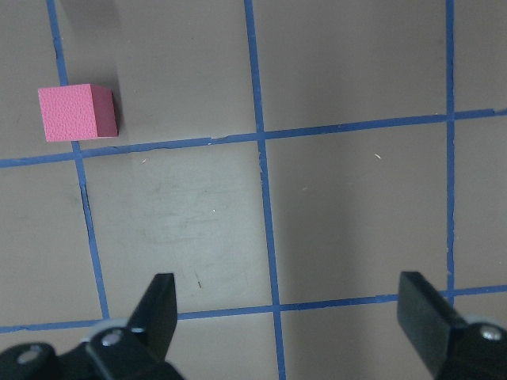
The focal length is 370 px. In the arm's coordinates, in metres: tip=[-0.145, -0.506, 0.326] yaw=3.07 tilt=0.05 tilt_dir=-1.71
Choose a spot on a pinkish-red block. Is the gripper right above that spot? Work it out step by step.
Pinkish-red block: pixel (78, 111)
Where the gripper would land: (273, 180)
Error right in the image ≈ -0.218 m
Error up in the image ≈ 0.088 m
Image right, in the arm's axes = (cos(yaw), sin(yaw)) = (cos(3.07), sin(3.07)) = (-0.997, 0.072)
Image up, in the arm's axes = (-sin(yaw), cos(yaw)) = (-0.072, -0.997)
Move = error right × image right + error up × image up = -0.218 × (-0.997, 0.072) + 0.088 × (-0.072, -0.997) = (0.211, -0.103) m
New position = tip + move = (-0.145, -0.506) + (0.211, -0.103) = (0.066, -0.609) m
Length of the move = √(0.211² + (-0.103)²) = 0.235 m
Lined up (within 0.02 m)? 0.235 ≥ 0.02, so no
